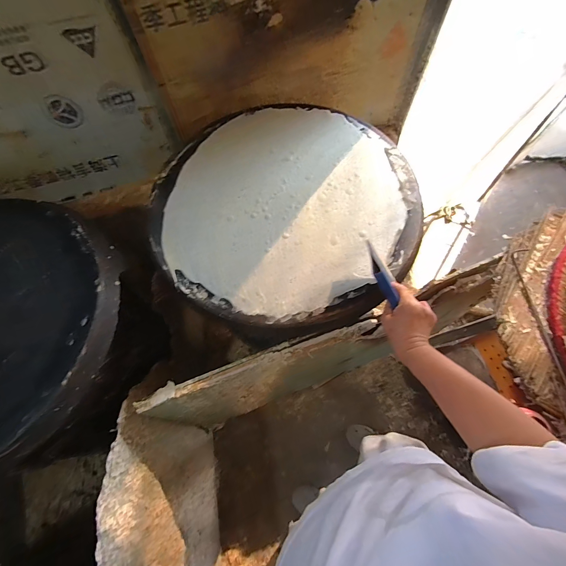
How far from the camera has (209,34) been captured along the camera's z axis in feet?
2.288

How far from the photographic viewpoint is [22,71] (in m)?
0.661

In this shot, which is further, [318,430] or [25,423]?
[318,430]

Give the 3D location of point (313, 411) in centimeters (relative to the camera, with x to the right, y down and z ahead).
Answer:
(12.4, 52.0, 117.3)

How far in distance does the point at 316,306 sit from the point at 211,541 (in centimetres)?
88.1

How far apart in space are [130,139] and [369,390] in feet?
4.073

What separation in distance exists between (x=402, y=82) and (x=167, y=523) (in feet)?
4.611

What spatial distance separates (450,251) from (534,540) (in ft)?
4.676

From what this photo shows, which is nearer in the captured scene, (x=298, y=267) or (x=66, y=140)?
(x=298, y=267)

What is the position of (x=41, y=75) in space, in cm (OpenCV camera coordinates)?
(-56.4, -48.5, 67.6)

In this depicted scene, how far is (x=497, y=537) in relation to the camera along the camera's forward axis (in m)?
0.186

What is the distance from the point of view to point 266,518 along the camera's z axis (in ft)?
3.368

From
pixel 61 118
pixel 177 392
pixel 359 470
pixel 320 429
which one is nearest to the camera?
pixel 359 470

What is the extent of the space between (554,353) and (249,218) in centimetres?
67.4

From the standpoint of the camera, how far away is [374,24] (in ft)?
2.560

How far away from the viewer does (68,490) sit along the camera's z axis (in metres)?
1.015

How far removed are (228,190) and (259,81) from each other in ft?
1.299

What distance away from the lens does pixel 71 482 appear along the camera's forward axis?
102.2 centimetres

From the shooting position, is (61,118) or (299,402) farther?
(299,402)

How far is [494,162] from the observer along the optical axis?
1.316 metres

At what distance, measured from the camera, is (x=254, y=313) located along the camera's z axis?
566 mm

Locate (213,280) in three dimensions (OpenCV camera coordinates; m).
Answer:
(-0.142, -0.006, 0.594)

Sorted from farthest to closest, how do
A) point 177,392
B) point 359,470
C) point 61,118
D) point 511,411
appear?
point 61,118, point 177,392, point 359,470, point 511,411
